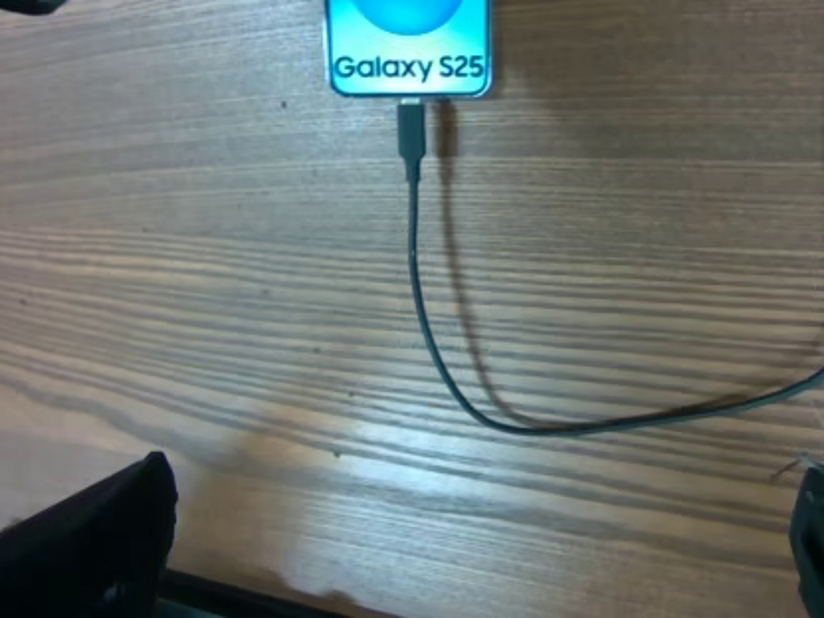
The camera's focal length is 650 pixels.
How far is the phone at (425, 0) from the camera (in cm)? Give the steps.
True size ≈ 6.6 cm
Edge pixels: (328, 2), (490, 0)
Size in pixels = sqrt((490 - 328)^2 + (2 - 0)^2) = 162 px
Depth = focal length * true size / size in pixels = 650 * 6.6 / 162 = 26.5 cm
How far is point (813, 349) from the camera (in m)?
0.262
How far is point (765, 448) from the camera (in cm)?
27.7
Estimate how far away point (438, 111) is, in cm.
29.7
